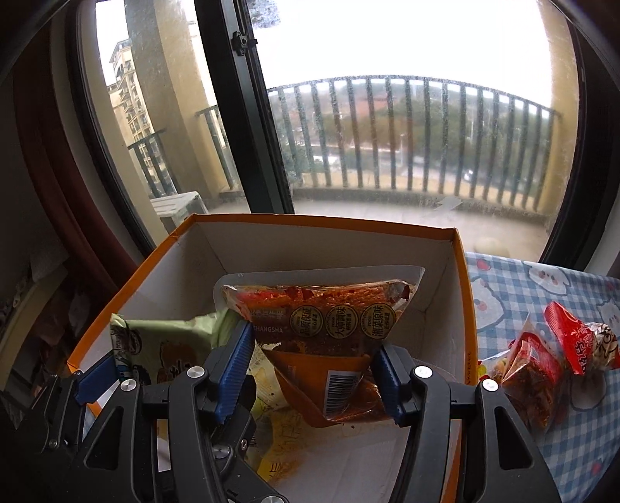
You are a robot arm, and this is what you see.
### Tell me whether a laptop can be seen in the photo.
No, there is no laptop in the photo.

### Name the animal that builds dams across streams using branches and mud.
The beaver

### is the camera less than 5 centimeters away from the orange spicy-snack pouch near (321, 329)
No.

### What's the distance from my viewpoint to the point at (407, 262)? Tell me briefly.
19.9 centimeters from the camera.

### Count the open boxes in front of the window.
There is one open box.

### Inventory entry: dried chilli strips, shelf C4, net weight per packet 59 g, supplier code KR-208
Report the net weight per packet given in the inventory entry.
The net weight per packet is 59 g.

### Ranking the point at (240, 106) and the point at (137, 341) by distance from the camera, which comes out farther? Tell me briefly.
I think the point at (240, 106).

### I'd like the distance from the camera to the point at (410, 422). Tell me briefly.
Approximately 6.0 centimeters.

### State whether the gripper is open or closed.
Partly open, around a packet

